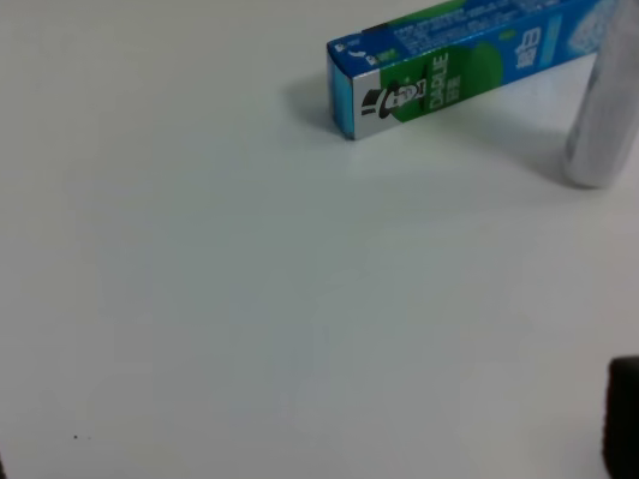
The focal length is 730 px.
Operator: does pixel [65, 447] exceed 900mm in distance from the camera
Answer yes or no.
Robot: No.
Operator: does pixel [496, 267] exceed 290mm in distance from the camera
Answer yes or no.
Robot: Yes.
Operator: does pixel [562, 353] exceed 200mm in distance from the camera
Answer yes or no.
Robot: Yes.
